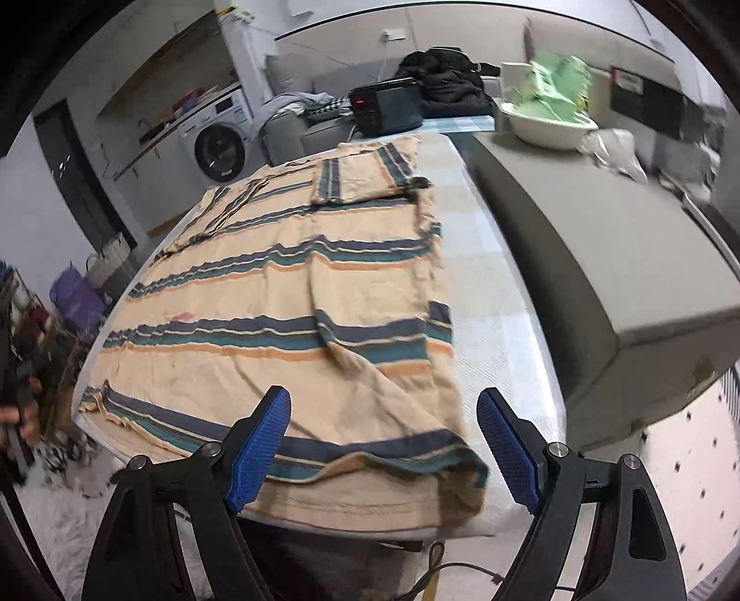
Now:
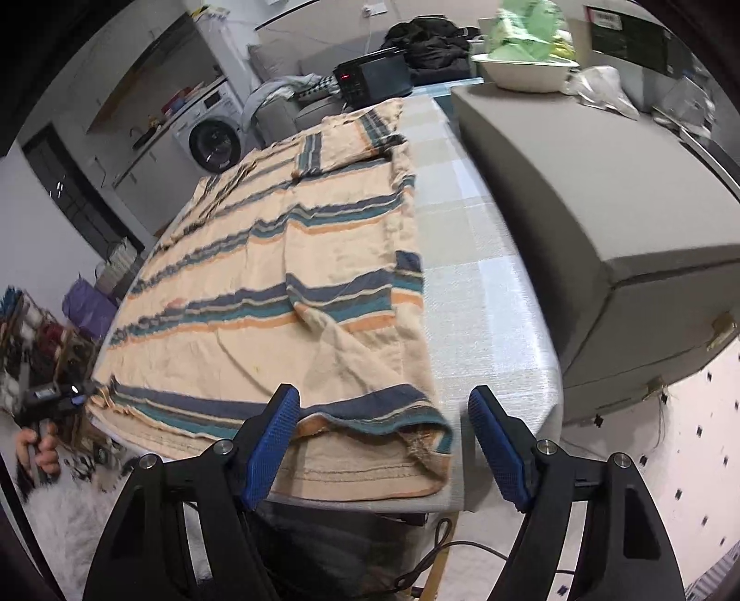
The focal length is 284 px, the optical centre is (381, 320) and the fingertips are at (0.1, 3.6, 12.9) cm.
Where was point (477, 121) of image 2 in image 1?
[500, 174]
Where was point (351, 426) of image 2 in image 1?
[392, 465]
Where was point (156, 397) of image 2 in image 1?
[161, 415]
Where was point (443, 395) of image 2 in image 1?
[473, 437]
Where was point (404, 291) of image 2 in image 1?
[438, 341]
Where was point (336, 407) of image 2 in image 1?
[374, 446]
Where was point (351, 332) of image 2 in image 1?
[387, 375]
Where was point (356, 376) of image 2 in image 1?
[396, 419]
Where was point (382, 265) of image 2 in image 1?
[414, 313]
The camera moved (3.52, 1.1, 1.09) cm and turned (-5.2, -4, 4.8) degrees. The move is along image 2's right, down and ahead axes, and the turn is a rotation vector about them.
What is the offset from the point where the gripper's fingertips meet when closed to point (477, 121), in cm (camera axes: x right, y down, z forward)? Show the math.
In image 1: (500, 174)
Lens distortion: large, but it has little effect on this depth
Without the rotation = (500, 174) rotated by (5.2, 4, -4.8) degrees = (516, 123)
Disparity in x = 516 - 477 = 39 px
Pixels from centre = 516 - 381 = 135 px
Depth = (focal length * move right - pixels from centre * move ahead) / disparity = (284 * 3.52 - 135 * 1.09) / 39 = (999.68 - 147.15) / 39 = 852.53 / 39 = 21.9 cm
Right of the camera: about 9.6 cm
Down from the camera: about -19.7 cm
From the fingertips = (right, down, depth) - fingertips = (9.6, -19.7, 21.9) - (0.1, 3.6, 12.9) = (9.5, -23.3, 9.0) cm
Would the fingertips close on that exact spot? no
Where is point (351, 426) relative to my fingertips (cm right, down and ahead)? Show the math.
In image 1: (392, 465)
Lens distortion: small
Without the rotation = (392, 465) rotated by (5.2, 4, -4.8) degrees = (422, 433)
Disparity in x = 422 - 351 = 71 px
Pixels from centre = 422 - 381 = 41 px
Depth = (focal length * move right - pixels from centre * move ahead) / disparity = (284 * 3.52 - 41 * 1.09) / 71 = (999.68 - 44.69) / 71 = 954.99 / 71 = 13.5 cm
Right of the camera: about -1.5 cm
Down from the camera: about 5.3 cm
From the fingertips = (right, down, depth) - fingertips = (-1.5, 5.3, 13.5) - (0.1, 3.6, 12.9) = (-1.6, 1.7, 0.6) cm
Would the fingertips close on that exact spot? maybe
